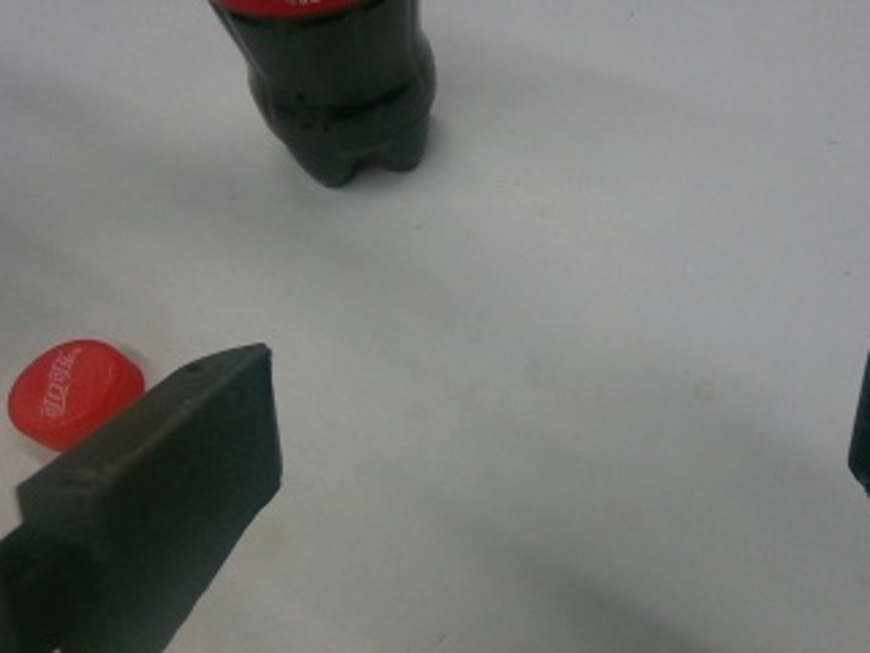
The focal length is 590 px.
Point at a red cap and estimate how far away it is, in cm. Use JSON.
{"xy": [82, 382], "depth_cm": 15.6}
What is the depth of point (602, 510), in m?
0.14
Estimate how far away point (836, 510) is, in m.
0.14
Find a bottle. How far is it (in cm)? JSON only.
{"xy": [341, 69], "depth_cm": 16.6}
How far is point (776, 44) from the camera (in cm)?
24.2
